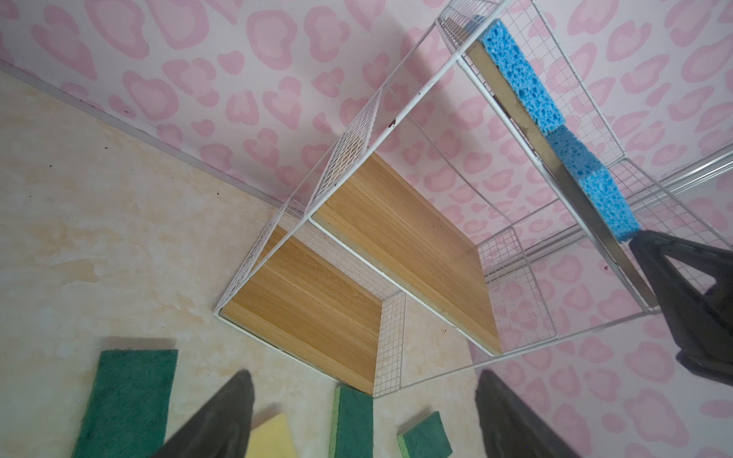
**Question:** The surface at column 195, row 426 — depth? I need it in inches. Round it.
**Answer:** Depth: 3 inches.

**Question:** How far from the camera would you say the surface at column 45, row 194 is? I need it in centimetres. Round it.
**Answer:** It's about 32 centimetres away.

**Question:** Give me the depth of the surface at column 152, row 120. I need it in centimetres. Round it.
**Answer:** 45 centimetres from the camera.

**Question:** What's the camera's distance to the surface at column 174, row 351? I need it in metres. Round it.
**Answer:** Somewhere near 0.32 metres.

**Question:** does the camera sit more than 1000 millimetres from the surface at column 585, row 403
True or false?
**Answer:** false

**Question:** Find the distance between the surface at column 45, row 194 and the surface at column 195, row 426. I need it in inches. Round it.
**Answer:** approx 17 inches

